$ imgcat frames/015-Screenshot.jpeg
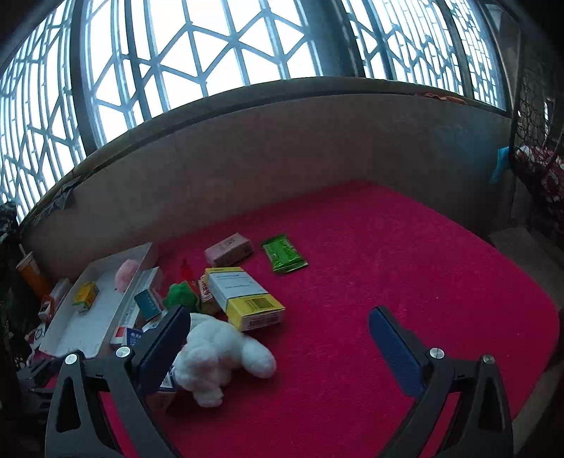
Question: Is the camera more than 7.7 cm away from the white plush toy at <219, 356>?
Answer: yes

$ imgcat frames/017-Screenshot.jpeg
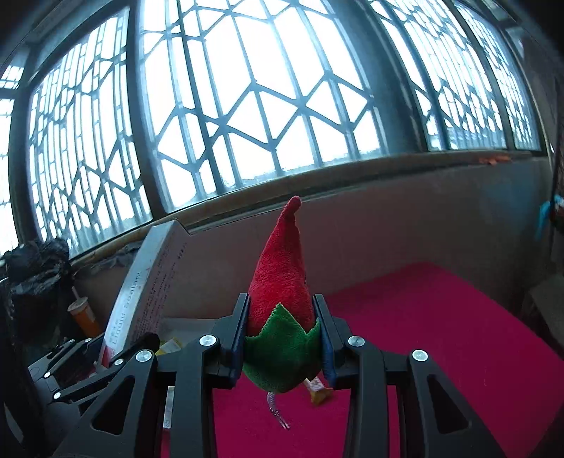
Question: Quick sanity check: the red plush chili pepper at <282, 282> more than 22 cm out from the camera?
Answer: no

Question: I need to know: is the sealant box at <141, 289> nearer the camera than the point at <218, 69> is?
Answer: yes

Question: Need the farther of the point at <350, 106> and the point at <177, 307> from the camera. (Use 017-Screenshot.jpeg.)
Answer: The point at <350, 106> is deeper.

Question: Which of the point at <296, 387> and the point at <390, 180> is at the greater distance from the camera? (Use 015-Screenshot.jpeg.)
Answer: That's the point at <390, 180>.

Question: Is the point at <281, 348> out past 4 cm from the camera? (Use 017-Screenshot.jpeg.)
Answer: yes

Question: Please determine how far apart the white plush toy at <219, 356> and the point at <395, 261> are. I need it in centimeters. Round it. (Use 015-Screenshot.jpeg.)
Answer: They're about 25 cm apart.

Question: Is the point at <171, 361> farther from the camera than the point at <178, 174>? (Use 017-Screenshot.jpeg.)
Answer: no

